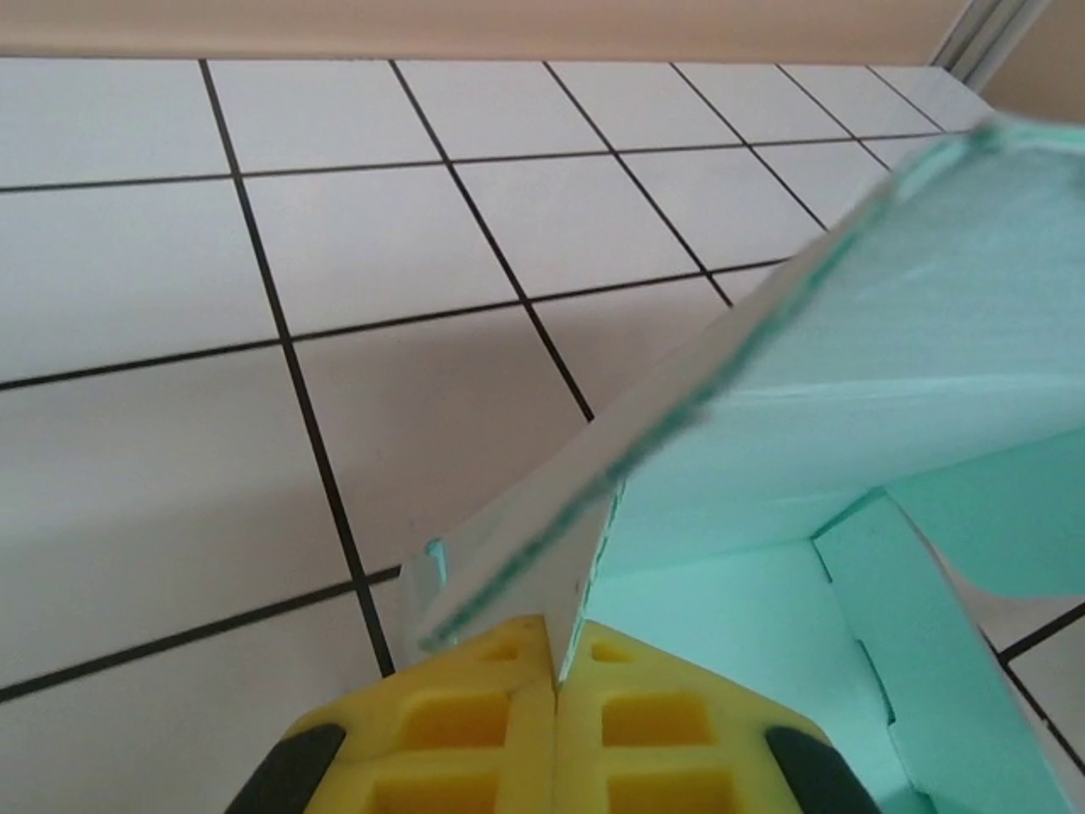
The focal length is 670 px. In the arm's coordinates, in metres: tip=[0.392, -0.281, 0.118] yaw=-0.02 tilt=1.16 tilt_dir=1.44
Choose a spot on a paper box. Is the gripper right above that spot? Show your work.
Paper box: pixel (792, 465)
Spot straight below the gripper: (446, 794)
Offset right in the picture ≈ 0.059 m
Offset up in the picture ≈ 0.051 m
Picture right, in the arm's axes = (cos(yaw), sin(yaw)) = (cos(-0.02), sin(-0.02)) = (1.000, -0.020)
Picture up, in the arm's axes = (-sin(yaw), cos(yaw)) = (0.020, 1.000)
Move = offset right × picture right + offset up × picture up = 0.059 × (1.000, -0.020) + 0.051 × (0.020, 1.000) = (0.060, 0.050) m
New position = tip + move = (0.392, -0.281) + (0.060, 0.050) = (0.452, -0.231) m
Distance to move = √(0.060² + 0.050²) = 0.078 m
Lined up (within 0.02 m)? 0.078 ≥ 0.02, so no
